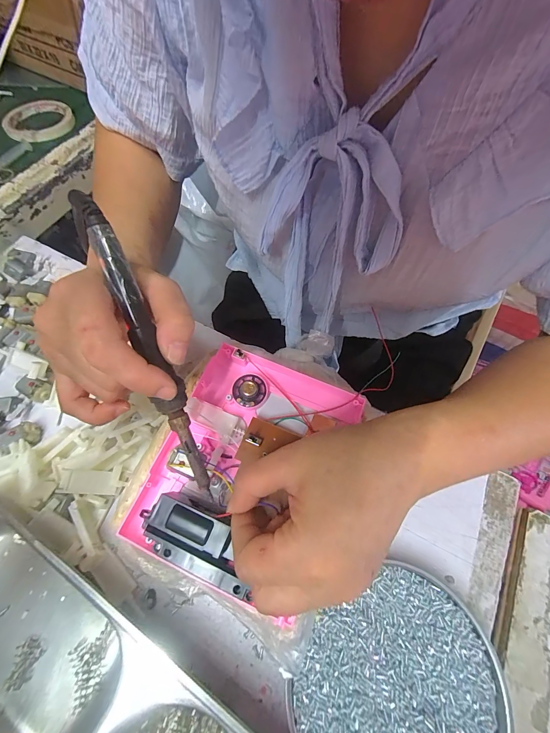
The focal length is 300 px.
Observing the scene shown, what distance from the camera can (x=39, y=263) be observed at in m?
0.35

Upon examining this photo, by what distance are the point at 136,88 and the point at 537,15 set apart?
267mm

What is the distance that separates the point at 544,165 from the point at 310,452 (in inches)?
7.49

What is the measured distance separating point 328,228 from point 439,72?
10.0 cm

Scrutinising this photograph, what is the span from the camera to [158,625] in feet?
0.72

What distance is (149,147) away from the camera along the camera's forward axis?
30.2 cm

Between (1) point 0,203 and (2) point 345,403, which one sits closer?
(2) point 345,403

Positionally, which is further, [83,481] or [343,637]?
[83,481]

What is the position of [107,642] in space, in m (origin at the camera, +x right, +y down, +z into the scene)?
(-0.114, 0.187, 0.206)

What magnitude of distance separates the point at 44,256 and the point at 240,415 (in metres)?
0.31

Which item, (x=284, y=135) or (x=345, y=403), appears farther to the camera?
(x=345, y=403)

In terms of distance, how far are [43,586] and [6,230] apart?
0.40 metres

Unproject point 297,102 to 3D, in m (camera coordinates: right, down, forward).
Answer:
(0.013, -0.154, 0.178)

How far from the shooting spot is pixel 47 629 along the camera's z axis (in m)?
0.21

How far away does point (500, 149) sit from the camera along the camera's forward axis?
0.509 ft

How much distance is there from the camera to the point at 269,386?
26.3 centimetres

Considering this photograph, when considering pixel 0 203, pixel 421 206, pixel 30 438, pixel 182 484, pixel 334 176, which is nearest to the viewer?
pixel 421 206

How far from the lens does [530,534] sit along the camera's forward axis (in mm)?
239

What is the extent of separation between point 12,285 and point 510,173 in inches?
17.71

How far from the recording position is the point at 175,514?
0.19 metres

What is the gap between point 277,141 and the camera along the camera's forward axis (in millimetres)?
208

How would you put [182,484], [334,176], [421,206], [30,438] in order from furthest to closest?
[30,438]
[182,484]
[334,176]
[421,206]

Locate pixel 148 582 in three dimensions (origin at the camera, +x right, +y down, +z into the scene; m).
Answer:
(-0.096, 0.164, 0.232)
